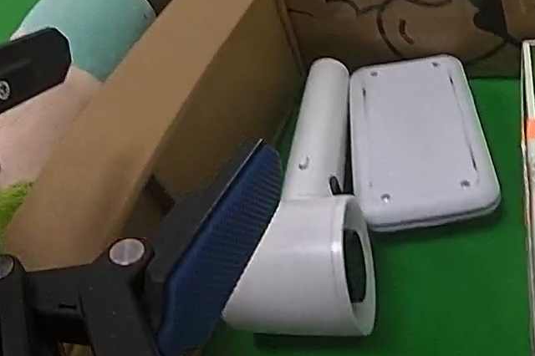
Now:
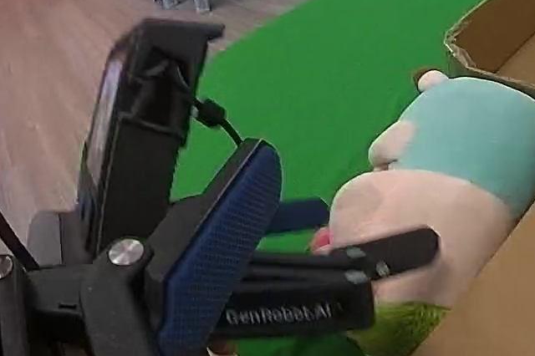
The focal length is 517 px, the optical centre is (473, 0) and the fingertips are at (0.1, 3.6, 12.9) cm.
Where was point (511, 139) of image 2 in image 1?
[105, 19]
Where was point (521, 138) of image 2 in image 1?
[115, 18]
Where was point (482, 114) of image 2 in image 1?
[80, 3]
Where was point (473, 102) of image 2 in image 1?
out of view
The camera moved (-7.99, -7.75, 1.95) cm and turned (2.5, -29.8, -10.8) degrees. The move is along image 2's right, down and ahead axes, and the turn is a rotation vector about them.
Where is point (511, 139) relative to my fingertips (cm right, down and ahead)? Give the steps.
Match in image 1: (105, 19)
Lens distortion: too large to triangulate
Estimated depth ≈ 27.7 cm
Right of the camera ≈ 2.1 cm
Down from the camera ≈ 7.6 cm
From the fingertips = (right, down, depth) - fingertips = (2.1, 7.6, 27.7) - (0.1, 3.6, 12.9) = (2.0, 4.0, 14.8) cm
Between the fingers? no
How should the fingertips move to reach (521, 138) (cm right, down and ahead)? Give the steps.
Match in image 1: (115, 18)
Lens distortion: too large to triangulate
Estimated depth ≈ 28.0 cm
Right of the camera ≈ 2.7 cm
Down from the camera ≈ 7.7 cm
From the fingertips = (right, down, depth) - fingertips = (2.7, 7.7, 28.0) - (0.1, 3.6, 12.9) = (2.6, 4.1, 15.1) cm
Between the fingers? no
